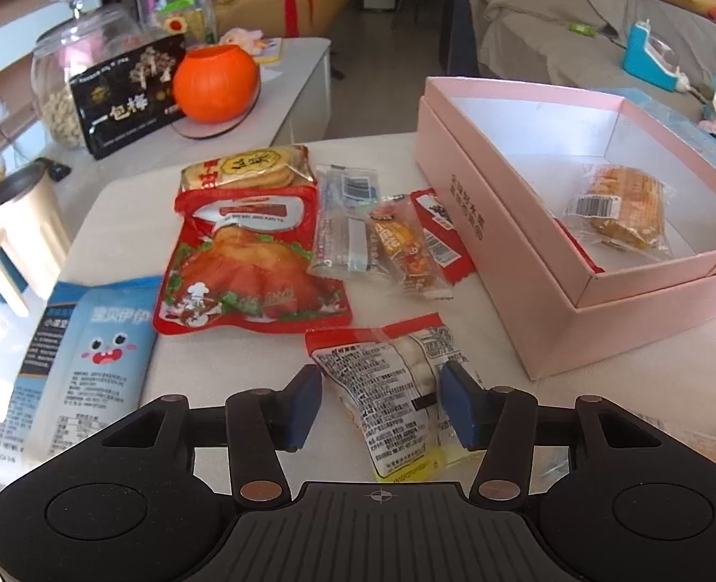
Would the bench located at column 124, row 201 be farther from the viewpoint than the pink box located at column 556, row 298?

Yes

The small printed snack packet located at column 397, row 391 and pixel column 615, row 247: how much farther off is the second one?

Pixel column 615, row 247 sits 7.5 centimeters further back.

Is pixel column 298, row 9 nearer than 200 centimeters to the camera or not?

Yes

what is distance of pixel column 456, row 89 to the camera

Estimated at 25.2 centimeters.

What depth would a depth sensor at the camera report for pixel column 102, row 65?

About 50.4 centimeters.

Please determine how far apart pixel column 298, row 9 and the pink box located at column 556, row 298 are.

Close to 184.1 centimeters.

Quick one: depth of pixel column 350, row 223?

23.2 centimeters.

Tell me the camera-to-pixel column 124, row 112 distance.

Roughly 57.5 centimeters from the viewpoint.

